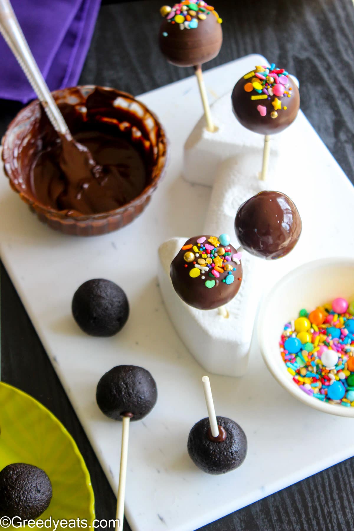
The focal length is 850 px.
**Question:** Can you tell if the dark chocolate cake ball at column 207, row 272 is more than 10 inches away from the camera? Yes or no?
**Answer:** Yes

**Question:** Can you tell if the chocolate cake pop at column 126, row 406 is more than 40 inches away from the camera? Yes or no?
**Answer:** No

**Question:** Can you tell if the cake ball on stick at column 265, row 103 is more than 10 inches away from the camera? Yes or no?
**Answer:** Yes

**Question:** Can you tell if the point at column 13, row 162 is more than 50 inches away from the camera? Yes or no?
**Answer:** No

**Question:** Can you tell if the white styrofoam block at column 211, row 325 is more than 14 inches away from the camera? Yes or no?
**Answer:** Yes

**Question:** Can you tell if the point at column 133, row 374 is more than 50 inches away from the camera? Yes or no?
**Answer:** No

